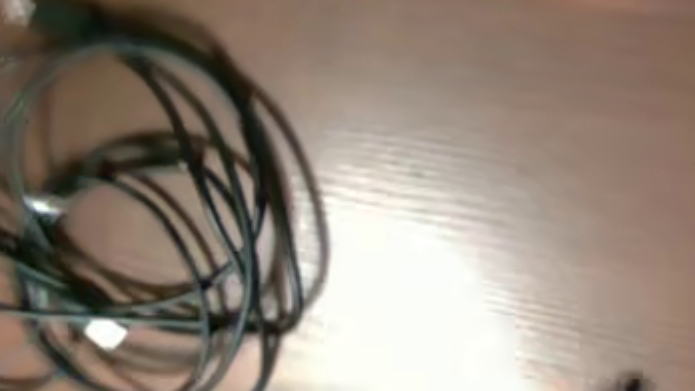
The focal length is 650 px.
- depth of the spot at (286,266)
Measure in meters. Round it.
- 0.30 m
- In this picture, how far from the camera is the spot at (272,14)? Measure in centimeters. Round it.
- 26 cm
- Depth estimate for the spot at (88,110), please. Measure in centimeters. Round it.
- 30 cm
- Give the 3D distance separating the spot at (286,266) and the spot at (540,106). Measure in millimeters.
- 132 mm
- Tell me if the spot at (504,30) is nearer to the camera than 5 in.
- No
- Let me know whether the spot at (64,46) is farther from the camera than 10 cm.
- Yes
